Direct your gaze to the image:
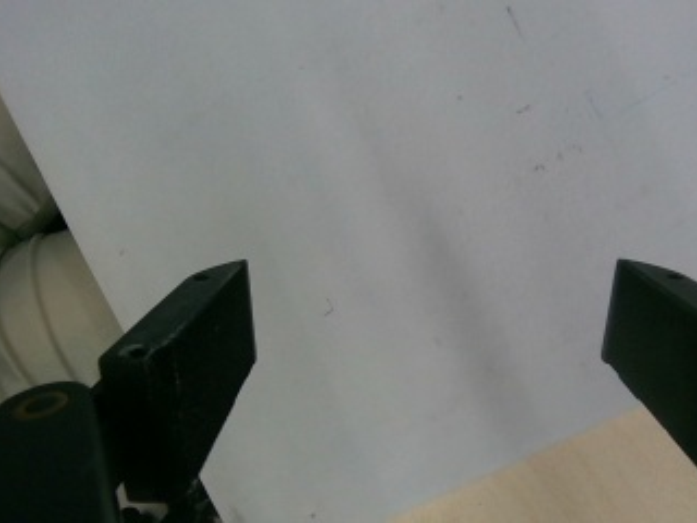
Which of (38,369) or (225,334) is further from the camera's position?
(38,369)

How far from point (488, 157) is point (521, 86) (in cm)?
3.5

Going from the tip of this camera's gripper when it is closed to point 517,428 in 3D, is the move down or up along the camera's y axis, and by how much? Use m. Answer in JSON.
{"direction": "down", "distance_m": 0.071}

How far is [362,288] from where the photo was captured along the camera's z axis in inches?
8.82

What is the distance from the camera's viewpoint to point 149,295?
0.242 metres

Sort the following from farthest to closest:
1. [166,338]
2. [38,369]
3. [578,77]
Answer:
1. [38,369]
2. [578,77]
3. [166,338]

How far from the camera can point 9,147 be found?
0.402 m

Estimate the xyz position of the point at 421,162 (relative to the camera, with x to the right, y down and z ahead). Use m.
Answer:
(0.034, -0.046, 0.215)

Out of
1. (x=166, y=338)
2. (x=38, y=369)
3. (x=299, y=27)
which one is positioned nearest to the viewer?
(x=166, y=338)

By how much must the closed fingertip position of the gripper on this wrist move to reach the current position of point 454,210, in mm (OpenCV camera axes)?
(31, -30, 103)

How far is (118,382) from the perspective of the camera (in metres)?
0.070

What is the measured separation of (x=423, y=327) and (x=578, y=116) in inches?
4.63

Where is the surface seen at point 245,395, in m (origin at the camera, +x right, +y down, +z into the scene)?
(-0.050, 0.066, 0.237)

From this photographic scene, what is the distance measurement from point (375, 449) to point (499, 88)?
17.9cm

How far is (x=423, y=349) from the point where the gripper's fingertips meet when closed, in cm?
11.6

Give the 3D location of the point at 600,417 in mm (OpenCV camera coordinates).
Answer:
(116, 72, 208)

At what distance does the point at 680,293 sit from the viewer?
0.077 m

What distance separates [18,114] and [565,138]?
266 millimetres

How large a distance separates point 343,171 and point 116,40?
0.129 meters

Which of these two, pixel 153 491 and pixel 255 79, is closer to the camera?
pixel 153 491

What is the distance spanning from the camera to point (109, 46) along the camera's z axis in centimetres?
23.9

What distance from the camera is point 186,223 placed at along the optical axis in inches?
9.33

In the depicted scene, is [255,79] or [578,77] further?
[255,79]

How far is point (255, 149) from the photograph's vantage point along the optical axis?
0.229 m

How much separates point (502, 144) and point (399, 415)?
13.5 cm

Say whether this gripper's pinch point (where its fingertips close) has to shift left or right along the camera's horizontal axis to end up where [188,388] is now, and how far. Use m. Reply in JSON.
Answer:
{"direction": "left", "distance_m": 0.043}

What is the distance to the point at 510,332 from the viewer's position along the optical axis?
0.213 m
